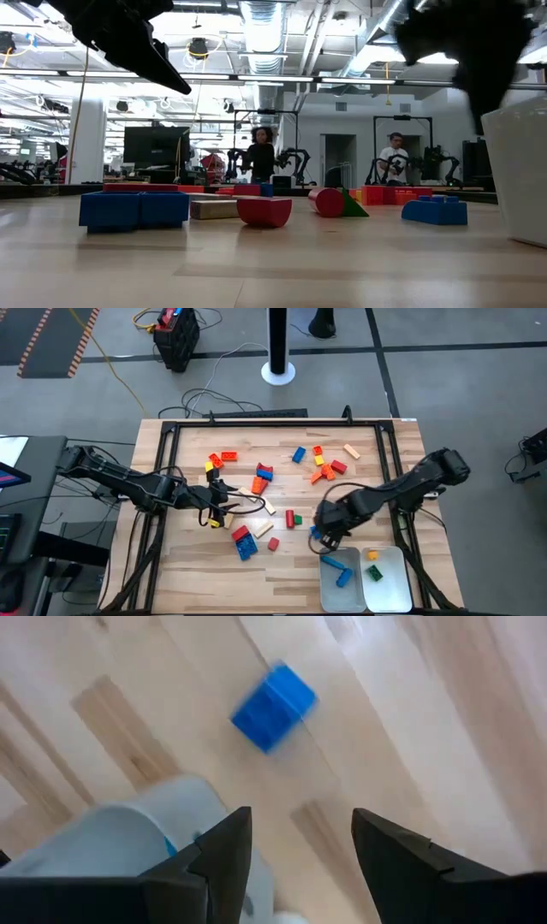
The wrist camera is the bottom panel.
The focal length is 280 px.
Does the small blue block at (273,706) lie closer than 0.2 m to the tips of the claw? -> Yep
